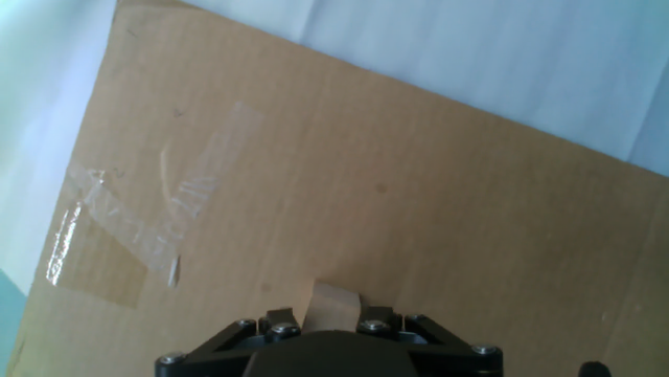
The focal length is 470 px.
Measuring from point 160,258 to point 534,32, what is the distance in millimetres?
268

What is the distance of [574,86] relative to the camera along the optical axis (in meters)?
0.294

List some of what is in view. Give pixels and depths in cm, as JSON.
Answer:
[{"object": "cube", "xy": [333, 307], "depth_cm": 23.7}]

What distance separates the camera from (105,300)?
29.1 cm

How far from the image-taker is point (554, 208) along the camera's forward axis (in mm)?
292

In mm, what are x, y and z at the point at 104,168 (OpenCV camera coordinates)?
(-141, -10, 287)

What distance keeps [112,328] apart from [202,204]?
95mm

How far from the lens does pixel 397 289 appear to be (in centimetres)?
29.3

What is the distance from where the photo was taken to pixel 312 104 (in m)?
0.287

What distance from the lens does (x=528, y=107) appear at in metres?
0.294

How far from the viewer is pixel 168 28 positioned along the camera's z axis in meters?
0.284

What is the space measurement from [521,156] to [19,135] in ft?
1.008

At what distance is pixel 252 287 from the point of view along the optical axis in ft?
0.958

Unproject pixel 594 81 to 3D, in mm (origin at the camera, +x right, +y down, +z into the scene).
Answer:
(159, -64, 294)

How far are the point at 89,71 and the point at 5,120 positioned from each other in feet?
0.198
